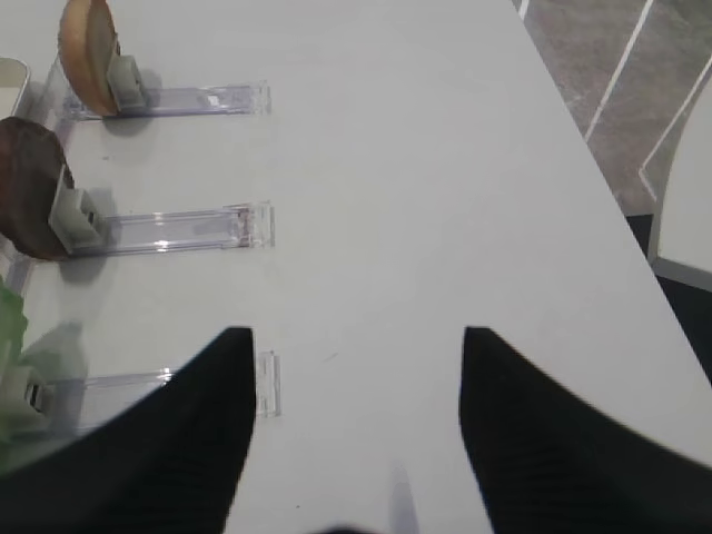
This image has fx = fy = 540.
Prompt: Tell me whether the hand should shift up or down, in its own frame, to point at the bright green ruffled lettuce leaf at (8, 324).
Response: Down.

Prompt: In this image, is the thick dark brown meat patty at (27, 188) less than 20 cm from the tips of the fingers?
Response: No.

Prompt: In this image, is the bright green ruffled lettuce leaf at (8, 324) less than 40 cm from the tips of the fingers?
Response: Yes.

